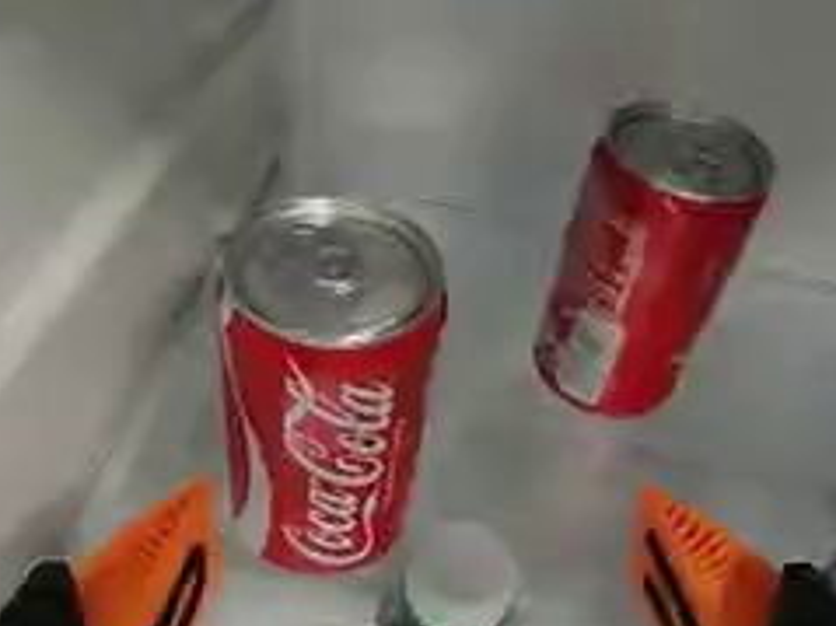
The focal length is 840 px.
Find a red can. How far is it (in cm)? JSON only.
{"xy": [334, 410], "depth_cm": 20.2}
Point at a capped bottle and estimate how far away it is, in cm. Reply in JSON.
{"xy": [456, 606], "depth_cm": 29.8}
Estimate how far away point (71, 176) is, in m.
0.217
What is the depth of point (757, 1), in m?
0.338
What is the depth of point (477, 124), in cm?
39.4
